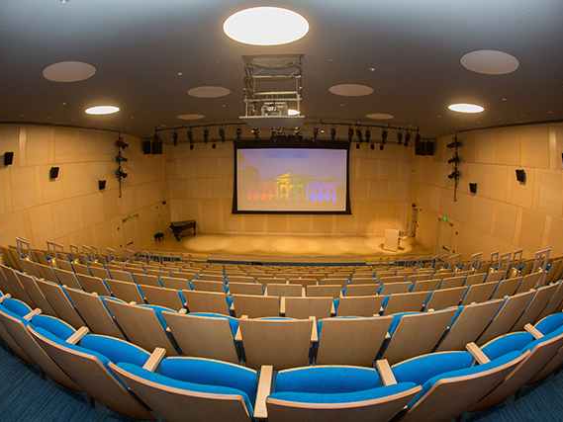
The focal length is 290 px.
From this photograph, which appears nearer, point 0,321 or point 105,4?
point 0,321

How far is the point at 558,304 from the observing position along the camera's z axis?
3.55m

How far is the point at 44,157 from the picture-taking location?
937 centimetres

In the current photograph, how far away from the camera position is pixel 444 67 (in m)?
4.87

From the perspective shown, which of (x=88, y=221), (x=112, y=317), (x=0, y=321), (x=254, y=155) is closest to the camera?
(x=0, y=321)

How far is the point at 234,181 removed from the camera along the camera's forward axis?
1618cm

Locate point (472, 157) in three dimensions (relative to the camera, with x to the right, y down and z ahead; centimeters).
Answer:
(770, -216, 1170)

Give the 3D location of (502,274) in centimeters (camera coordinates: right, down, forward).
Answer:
(414, 119, 546)

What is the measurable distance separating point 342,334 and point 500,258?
6.97m

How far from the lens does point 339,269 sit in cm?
966

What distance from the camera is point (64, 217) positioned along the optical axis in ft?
33.1

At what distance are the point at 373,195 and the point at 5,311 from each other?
15.9 meters

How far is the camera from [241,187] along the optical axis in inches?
632

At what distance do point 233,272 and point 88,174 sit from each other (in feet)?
26.5

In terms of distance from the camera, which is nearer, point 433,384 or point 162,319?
point 433,384

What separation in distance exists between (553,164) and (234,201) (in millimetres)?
13090

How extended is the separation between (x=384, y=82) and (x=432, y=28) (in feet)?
7.67

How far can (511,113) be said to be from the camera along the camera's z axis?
25.3ft

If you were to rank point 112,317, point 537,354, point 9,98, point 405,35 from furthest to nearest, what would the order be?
point 9,98, point 405,35, point 112,317, point 537,354

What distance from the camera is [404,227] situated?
54.6 feet

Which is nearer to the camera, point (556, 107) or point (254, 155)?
point (556, 107)

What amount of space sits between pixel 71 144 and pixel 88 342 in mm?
11066

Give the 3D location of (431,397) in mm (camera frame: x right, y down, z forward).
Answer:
(692, 862, 1334)
